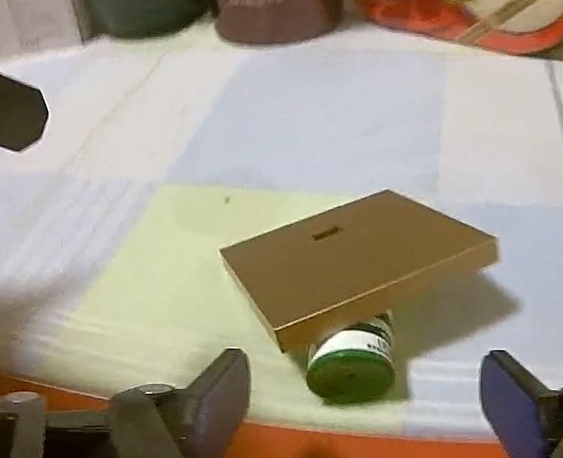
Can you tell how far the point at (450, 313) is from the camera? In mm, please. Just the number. 229
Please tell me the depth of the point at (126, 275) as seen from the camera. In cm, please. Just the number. 27.3
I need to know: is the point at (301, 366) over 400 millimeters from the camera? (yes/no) No.
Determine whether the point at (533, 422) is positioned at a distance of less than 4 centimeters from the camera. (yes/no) No.
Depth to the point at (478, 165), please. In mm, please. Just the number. 301
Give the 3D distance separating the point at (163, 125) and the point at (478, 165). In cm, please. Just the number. 19.7
